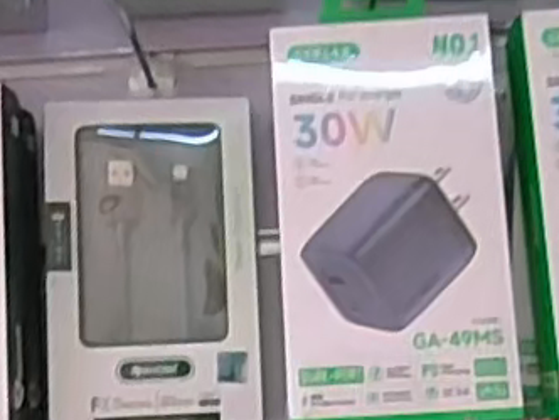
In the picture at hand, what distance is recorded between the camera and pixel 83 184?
48.3 cm

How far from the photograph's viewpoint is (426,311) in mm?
391

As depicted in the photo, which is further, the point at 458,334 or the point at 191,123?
the point at 191,123

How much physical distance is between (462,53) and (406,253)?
8.4 centimetres

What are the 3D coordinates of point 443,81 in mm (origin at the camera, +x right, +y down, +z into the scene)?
(66, -51, 405)

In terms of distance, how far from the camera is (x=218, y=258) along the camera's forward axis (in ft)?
1.58

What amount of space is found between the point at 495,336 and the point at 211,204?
0.16m

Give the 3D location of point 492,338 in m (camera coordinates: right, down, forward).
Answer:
(0.083, 0.050, 0.389)

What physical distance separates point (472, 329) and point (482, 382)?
0.067 feet

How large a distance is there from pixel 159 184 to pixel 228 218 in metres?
0.04

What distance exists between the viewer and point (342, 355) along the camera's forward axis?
389mm

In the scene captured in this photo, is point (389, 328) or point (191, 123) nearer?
point (389, 328)

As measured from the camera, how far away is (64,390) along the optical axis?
46.7 centimetres

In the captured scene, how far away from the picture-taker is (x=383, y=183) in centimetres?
40.1

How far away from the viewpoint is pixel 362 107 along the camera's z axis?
1.335 feet

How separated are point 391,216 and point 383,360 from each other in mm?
57

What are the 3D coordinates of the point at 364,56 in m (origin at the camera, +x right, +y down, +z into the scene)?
(0.035, -0.062, 0.410)

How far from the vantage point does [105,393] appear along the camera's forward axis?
18.41 inches

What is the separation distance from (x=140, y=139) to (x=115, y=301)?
0.260 ft

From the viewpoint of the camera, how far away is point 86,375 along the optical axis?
46.9cm
